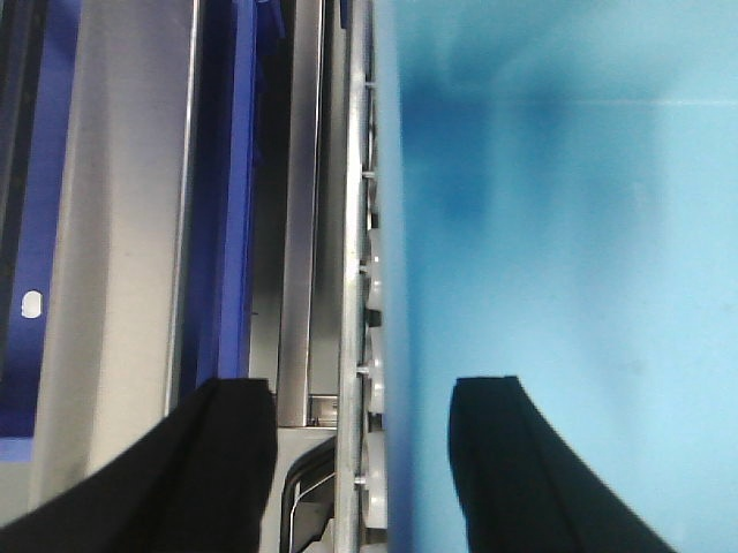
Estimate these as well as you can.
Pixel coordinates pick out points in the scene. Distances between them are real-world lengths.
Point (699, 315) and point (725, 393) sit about 2.8 cm from each other.
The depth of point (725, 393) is 19.8 cm.
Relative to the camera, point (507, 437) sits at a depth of 8.8 cm.
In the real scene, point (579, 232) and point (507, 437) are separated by 13.3 cm, point to point.
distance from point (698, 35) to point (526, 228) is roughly 8.3 cm
